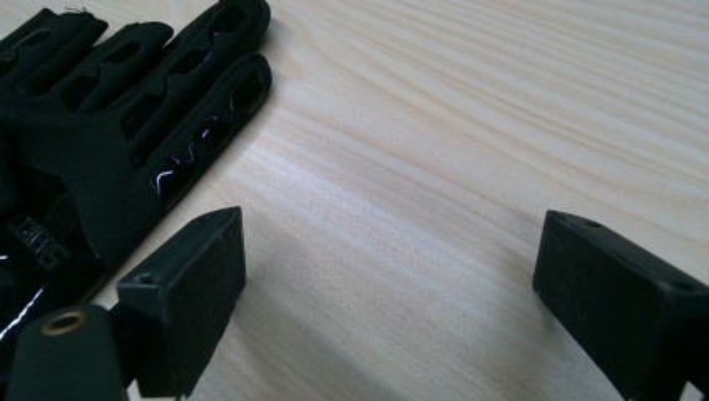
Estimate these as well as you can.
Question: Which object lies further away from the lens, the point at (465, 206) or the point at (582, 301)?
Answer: point at (465, 206)

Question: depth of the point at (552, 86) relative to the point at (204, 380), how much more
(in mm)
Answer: 48

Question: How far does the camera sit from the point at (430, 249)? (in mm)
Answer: 108

